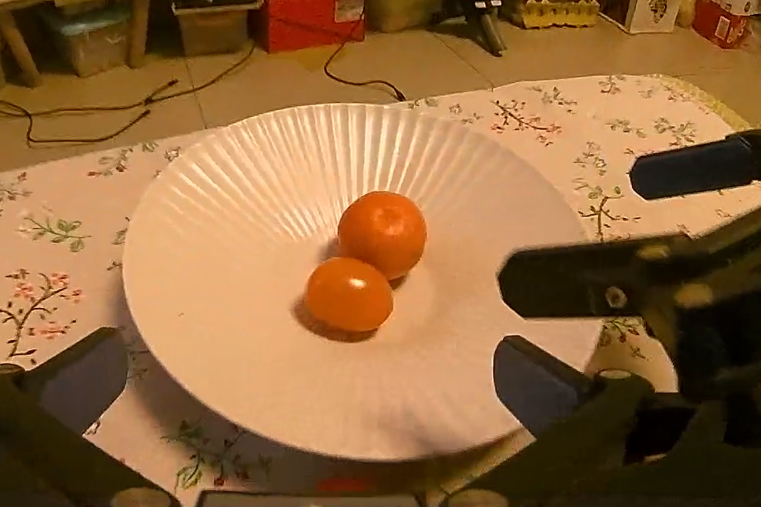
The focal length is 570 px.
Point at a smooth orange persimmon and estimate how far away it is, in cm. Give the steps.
Position in the image: (381, 229)
Edges: (345, 211), (422, 251)
Size in the image = √((422 - 345)² + (251 - 211)²) = 87 px
Actual size ≈ 3.9 cm
Distance = focal length · actual size / size in the image = 570 · 3.9 / 87 = 25.6 cm
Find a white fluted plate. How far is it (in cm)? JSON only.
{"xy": [227, 236], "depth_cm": 26.8}
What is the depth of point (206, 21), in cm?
112.0
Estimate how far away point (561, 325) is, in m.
0.216
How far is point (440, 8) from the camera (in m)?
1.278
